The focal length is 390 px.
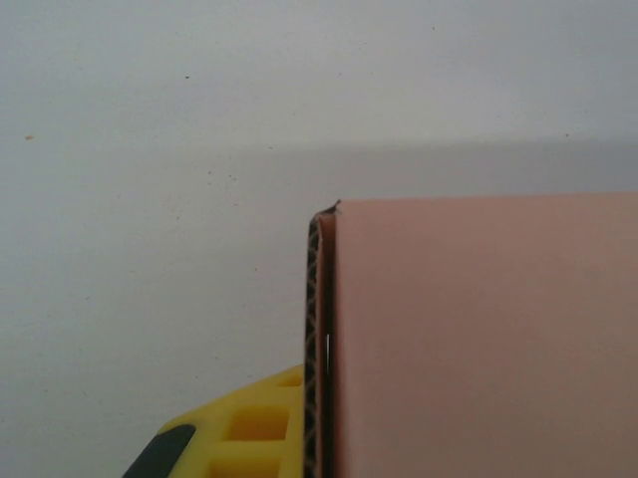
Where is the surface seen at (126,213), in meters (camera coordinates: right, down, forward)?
(-0.086, -0.012, 0.177)

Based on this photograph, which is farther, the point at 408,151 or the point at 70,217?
the point at 408,151

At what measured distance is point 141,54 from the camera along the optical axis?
0.219 m

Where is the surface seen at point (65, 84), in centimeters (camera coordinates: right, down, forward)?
(-13.2, -8.1, 20.3)

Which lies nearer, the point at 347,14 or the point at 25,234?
the point at 25,234

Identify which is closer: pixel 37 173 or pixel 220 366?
pixel 220 366

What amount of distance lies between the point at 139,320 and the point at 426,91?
202mm

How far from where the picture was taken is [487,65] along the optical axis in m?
0.257

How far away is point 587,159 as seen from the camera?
23.3 centimetres

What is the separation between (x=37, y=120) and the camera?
0.628 feet

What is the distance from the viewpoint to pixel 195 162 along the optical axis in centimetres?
19.3

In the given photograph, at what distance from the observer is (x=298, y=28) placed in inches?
9.69

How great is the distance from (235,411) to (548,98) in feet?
0.906

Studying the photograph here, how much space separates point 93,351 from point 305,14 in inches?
9.07

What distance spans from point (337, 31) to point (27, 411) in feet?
0.833

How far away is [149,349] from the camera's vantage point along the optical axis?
15.3 centimetres

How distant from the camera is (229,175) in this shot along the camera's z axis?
0.192 meters
